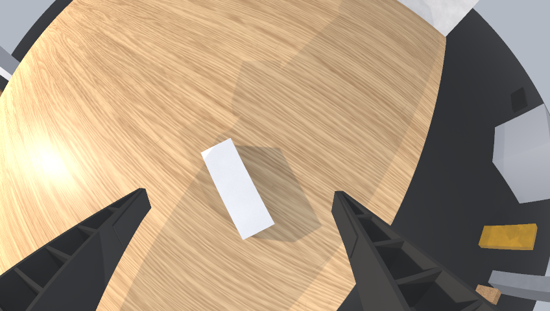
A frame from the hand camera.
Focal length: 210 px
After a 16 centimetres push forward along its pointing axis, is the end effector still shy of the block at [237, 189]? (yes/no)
No
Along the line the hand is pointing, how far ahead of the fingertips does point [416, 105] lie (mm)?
Roughly 153 millimetres
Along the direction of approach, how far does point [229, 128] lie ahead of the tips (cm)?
Roughly 11.9 centimetres
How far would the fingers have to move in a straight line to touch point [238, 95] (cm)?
Roughly 14.7 centimetres
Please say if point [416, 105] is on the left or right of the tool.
Right
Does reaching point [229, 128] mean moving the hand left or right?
Left
